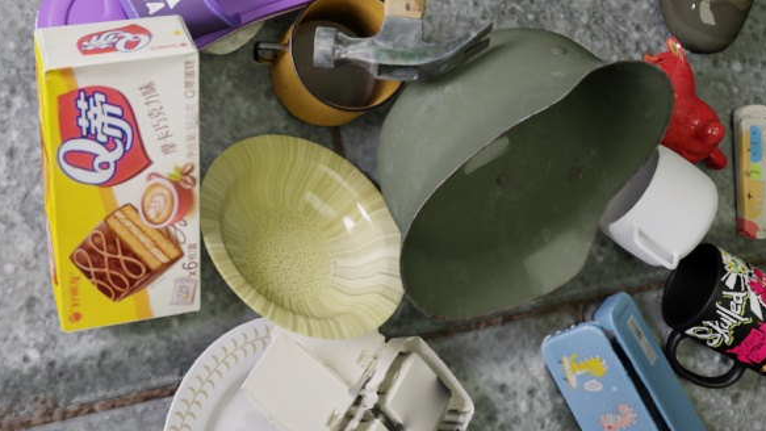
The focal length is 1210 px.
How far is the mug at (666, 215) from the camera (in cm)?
104.3
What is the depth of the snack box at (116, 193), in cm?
89.1
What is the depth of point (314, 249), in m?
0.95
